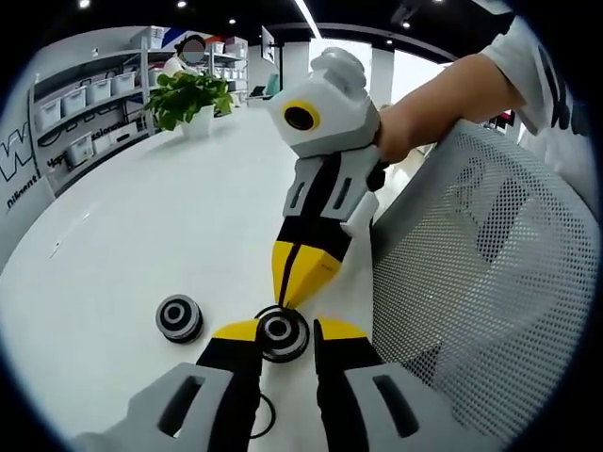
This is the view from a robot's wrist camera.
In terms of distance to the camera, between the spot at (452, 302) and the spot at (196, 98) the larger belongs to the spot at (196, 98).
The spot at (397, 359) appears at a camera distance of 13.8 centimeters.
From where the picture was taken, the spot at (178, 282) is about 17.8 centimeters away.
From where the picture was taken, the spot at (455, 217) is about 15.3 centimeters away.
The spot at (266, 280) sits 18.9 centimeters from the camera.
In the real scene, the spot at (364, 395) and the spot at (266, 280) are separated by 15.6 centimeters, point to point.
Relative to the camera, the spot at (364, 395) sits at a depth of 4.2 centimeters.
